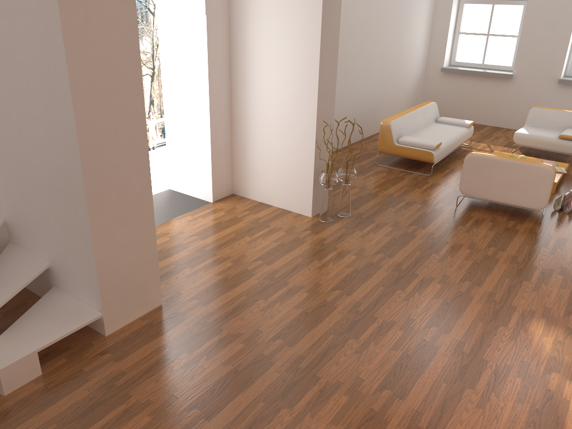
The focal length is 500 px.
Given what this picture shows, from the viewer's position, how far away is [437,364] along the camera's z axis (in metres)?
3.22

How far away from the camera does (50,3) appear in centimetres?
259

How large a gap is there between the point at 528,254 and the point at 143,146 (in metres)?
3.62

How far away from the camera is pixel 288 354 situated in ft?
10.7

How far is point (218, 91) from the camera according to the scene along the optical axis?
5.30 meters

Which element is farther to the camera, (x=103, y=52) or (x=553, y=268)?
(x=553, y=268)

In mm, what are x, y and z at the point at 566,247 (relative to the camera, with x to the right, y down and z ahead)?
(2743, 320, 4851)

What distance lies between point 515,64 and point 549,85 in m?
0.71

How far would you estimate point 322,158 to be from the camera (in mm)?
5220

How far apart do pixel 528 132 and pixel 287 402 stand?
21.6 ft

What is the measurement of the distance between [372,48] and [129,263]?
234 inches

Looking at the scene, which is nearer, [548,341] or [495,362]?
[495,362]

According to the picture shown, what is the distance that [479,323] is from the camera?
3.65m

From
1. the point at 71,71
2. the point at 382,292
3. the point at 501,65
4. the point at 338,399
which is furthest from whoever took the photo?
the point at 501,65

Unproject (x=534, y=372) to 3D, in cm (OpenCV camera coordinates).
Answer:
(159, 101, 318)

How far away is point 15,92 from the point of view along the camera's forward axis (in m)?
3.08

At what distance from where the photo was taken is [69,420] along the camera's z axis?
8.91 ft

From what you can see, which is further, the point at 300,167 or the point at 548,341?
the point at 300,167

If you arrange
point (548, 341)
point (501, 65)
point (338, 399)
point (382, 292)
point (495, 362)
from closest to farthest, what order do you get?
point (338, 399) < point (495, 362) < point (548, 341) < point (382, 292) < point (501, 65)

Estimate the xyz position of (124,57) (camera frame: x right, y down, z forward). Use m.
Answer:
(-0.97, -0.94, 2.96)

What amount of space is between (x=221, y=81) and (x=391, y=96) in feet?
15.0

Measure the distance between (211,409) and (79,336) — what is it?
117cm

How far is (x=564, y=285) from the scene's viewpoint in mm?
4176
